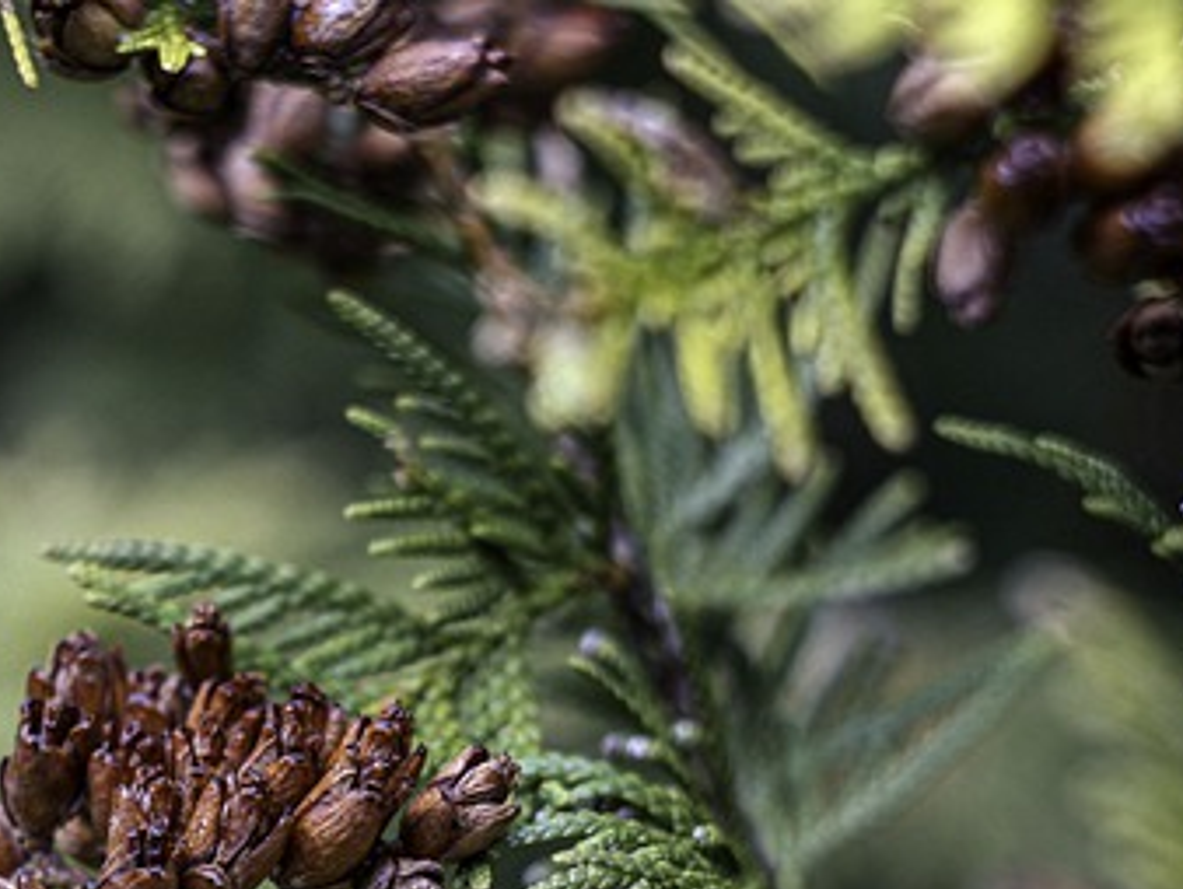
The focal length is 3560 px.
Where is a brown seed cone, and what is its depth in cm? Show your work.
Pixel: (351, 799)
Edges: (295, 887), (407, 712)
Span in the image = √((407 − 295)² + (887 − 712)²) = 208 px
Real span ≈ 1.1 cm
Depth = focal length × real span / span in the image = 3560 × 1.1 / 208 = 18.8 cm
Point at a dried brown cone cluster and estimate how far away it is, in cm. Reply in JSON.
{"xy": [183, 817], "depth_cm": 19.1}
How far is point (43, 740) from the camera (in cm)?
19.8
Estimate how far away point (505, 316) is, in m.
0.23
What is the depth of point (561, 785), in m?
0.20
